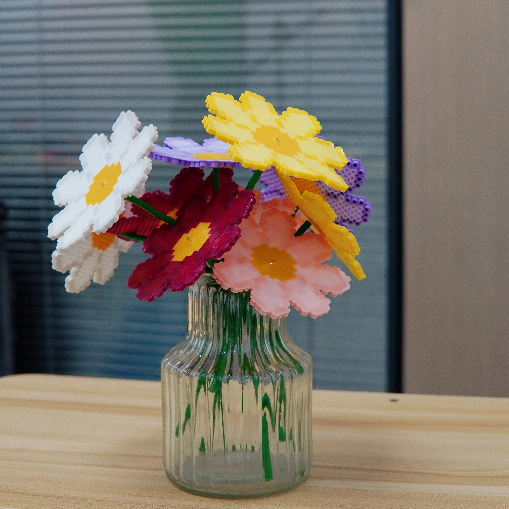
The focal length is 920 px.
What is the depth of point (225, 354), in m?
0.472
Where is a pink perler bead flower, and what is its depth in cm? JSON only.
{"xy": [281, 267], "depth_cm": 46.9}
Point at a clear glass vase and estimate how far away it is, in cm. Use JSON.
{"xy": [235, 399], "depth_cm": 46.6}
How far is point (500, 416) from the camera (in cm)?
57.6
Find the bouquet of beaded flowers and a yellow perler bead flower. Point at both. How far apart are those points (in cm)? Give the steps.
Bouquet of beaded flowers: at (216, 208), depth ≈ 46.2 cm
Yellow perler bead flower: at (274, 138), depth ≈ 46.3 cm
Difference across the image ≈ 4.6 cm
Depth difference = 46.3 - 46.2 = 0.1 cm
Straight-line distance = √(difference across the image² + depth difference²) = √(4.6² + 0.1²) = 4.6 cm
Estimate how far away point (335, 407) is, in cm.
60.3
